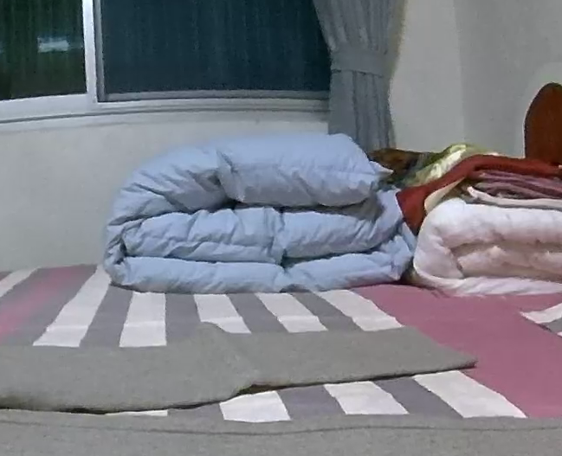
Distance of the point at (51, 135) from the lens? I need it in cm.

Looks like 196.9 cm.

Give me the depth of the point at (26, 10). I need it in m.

The point at (26, 10) sits about 1.981 m away.

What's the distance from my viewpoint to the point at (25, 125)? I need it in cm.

About 194.9 cm.

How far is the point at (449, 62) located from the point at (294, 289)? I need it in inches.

Around 56.7 in, point to point.

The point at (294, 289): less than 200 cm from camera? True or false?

true

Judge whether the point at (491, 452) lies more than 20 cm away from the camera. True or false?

true

